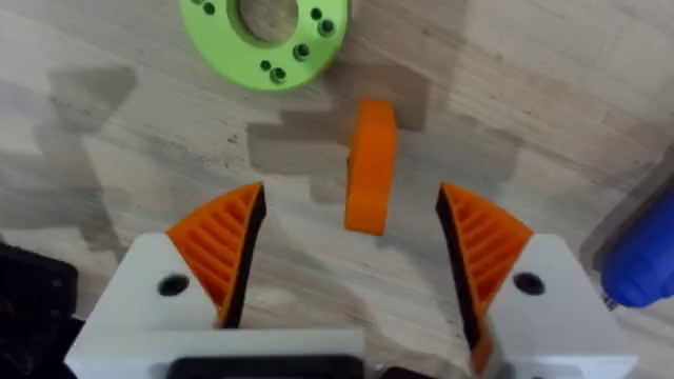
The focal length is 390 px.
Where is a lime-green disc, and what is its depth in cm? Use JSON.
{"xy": [270, 66], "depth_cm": 22.7}
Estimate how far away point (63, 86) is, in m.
0.253
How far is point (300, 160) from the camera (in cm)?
27.2
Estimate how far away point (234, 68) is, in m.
0.223
